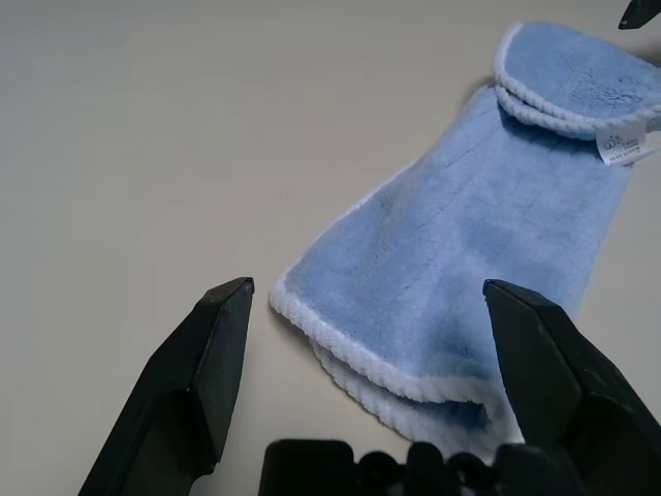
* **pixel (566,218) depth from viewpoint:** 17.7 cm.
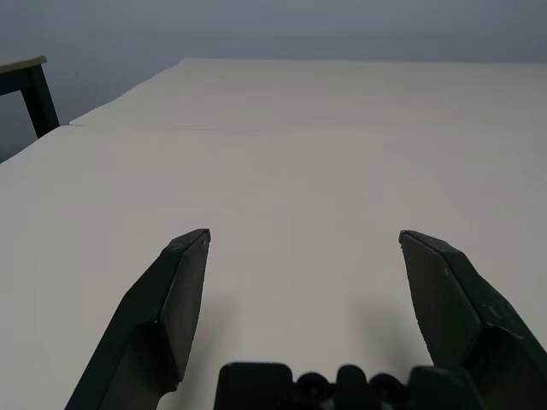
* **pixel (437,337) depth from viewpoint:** 8.7 cm.
